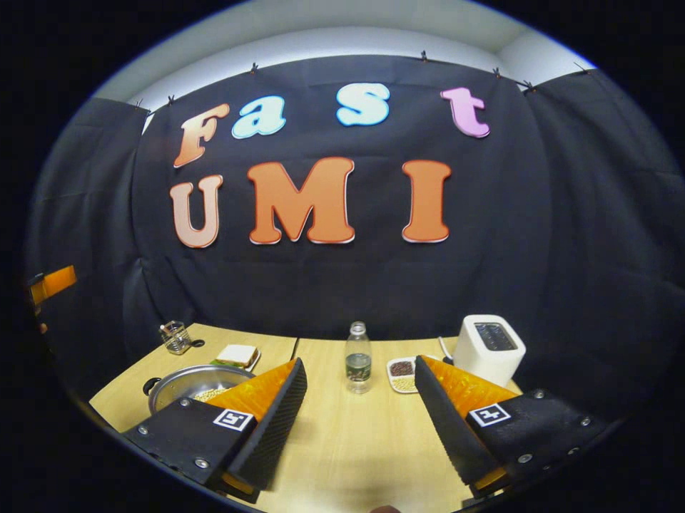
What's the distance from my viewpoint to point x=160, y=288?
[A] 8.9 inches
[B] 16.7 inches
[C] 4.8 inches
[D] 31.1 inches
D
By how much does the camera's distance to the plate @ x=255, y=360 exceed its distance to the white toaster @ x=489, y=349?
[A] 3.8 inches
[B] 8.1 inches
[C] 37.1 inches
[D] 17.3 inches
B
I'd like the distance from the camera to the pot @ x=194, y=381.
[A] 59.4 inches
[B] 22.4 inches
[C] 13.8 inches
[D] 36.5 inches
C
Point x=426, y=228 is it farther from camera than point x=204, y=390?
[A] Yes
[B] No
A
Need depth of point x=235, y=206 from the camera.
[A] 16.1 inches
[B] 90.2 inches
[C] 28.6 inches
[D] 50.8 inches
C
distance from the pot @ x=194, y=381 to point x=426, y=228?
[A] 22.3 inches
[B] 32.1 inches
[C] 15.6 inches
B
